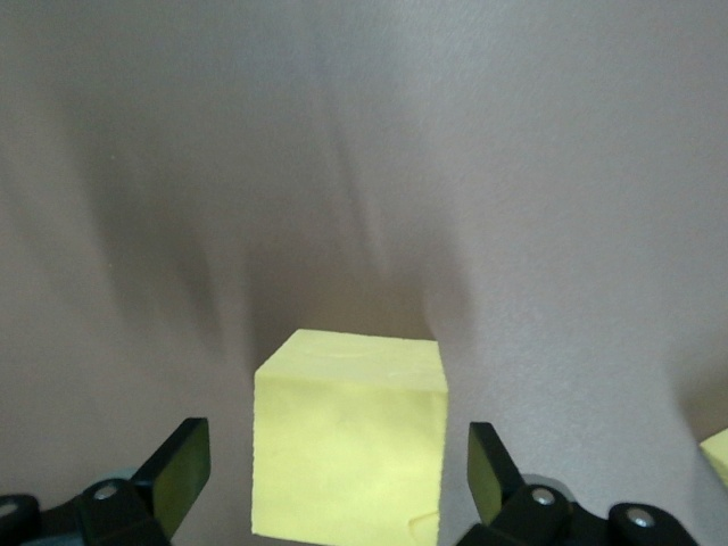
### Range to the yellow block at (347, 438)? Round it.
14 centimeters

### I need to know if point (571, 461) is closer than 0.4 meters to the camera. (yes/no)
Yes

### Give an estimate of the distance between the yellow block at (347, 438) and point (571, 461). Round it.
12 centimeters

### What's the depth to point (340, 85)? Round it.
19 centimeters

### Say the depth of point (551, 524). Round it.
10 centimeters

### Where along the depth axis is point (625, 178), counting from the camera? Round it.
18 centimeters

